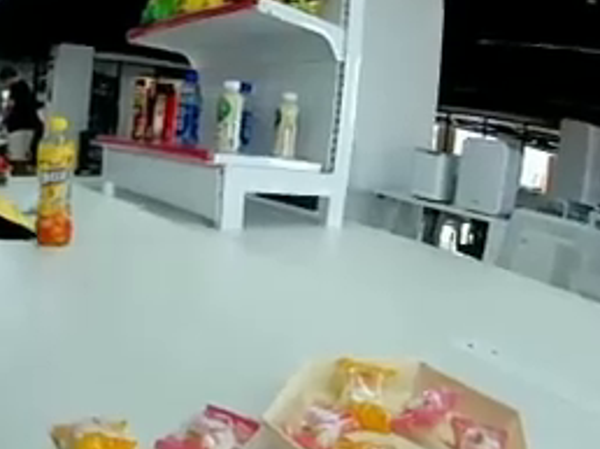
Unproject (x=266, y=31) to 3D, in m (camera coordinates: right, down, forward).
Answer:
(-0.068, -0.500, 1.202)

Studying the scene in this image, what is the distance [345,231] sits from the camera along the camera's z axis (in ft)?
4.26

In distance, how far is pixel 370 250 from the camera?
1110 mm

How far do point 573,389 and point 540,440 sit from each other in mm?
161

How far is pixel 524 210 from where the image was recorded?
1.17 meters

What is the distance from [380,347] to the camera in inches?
21.61

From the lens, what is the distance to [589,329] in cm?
75.9

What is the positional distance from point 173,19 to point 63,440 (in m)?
1.27

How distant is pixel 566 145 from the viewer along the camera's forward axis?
6169 mm

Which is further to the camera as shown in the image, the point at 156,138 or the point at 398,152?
the point at 398,152

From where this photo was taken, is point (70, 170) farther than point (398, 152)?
No

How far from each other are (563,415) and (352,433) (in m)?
0.26

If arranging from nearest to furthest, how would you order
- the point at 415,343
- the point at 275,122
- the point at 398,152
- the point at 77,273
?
the point at 415,343
the point at 77,273
the point at 275,122
the point at 398,152

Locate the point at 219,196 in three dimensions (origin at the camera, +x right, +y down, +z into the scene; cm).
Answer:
(-17.4, -6.2, 106.4)

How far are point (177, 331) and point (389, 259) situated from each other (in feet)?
2.05

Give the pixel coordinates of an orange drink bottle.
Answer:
[54,210]

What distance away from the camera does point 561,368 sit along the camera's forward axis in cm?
56.1

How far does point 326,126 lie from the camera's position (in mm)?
1277
